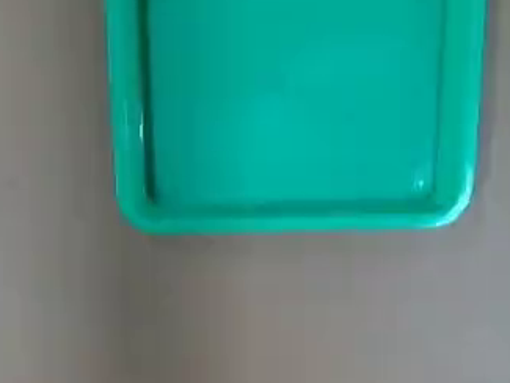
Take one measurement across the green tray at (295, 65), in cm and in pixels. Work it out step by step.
True size ≈ 33.5 cm
Edges: (110, 83), (480, 72)
Apparent size = √((480 - 110)² + (83 - 72)²) = 370 px
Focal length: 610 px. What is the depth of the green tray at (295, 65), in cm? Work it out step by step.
Depth = focal length × true size / apparent size = 610 × 33.5 / 370 = 55.2 cm
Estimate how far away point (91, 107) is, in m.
0.58
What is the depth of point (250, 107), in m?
0.57
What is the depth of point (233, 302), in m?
0.62
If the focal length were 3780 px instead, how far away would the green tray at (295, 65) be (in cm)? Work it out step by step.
Depth = focal length × true size / apparent size = 3780 × 33.5 / 370 = 342.2 cm
